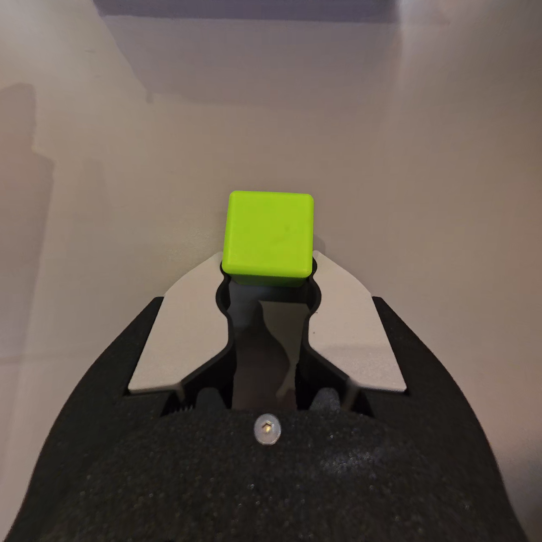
Input: What distance is the spot at pixel x=462, y=367 from the camera at?
Output: approx. 13.0 centimetres
Input: Say the depth of the spot at pixel x=72, y=307.
Output: approx. 14.2 centimetres
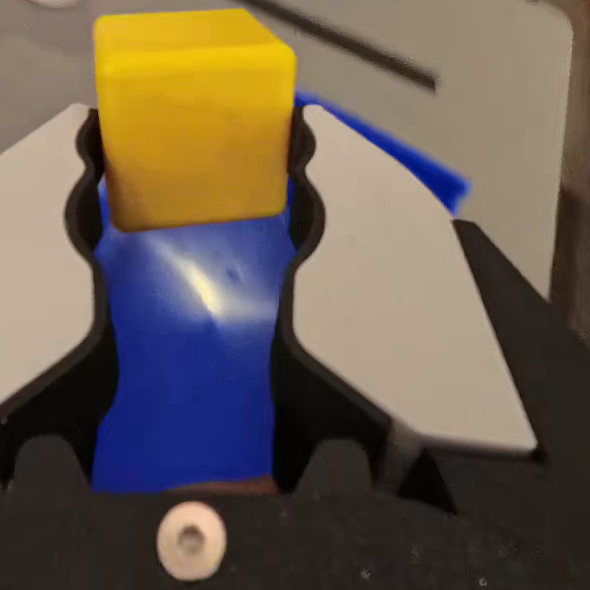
Input: What distance is the spot at pixel x=417, y=251 from the camera at?
Output: approx. 9.1 centimetres
Input: Say the depth of the spot at pixel x=140, y=137.
Output: approx. 10.8 centimetres
